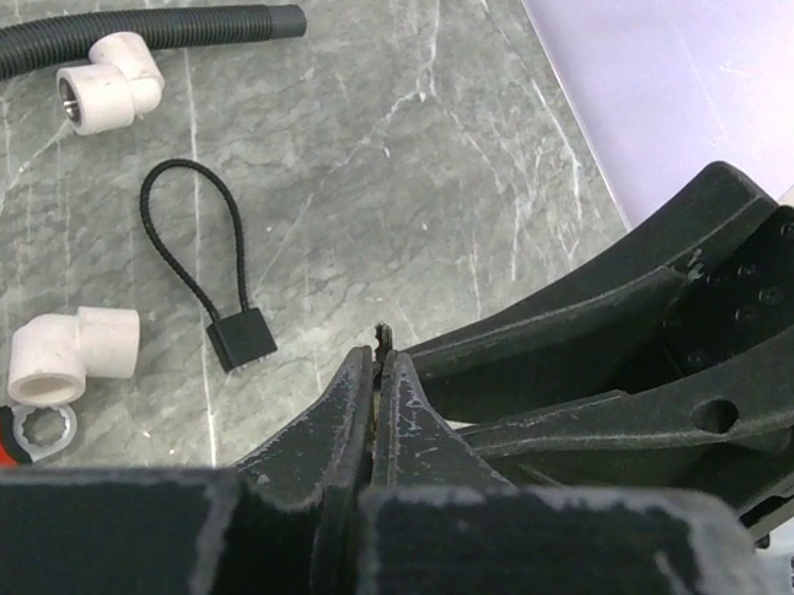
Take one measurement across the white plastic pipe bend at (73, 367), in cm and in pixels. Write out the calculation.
Actual size ≈ 4.3 cm
Opposite edges: (73, 315), (73, 399)
Size in the image = 399 − 315 = 84 px
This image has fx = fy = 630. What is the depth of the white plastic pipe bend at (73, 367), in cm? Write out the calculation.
Distance from the camera = focal length × actual size ÷ size in the image = 630 × 4.3 ÷ 84 = 32.2 cm
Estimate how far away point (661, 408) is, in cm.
14.3
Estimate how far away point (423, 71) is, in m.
0.553
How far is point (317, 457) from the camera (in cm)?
8.4
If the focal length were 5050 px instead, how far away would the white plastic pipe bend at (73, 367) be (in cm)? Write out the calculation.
Distance from the camera = focal length × actual size ÷ size in the image = 5050 × 4.3 ÷ 84 = 258.5 cm
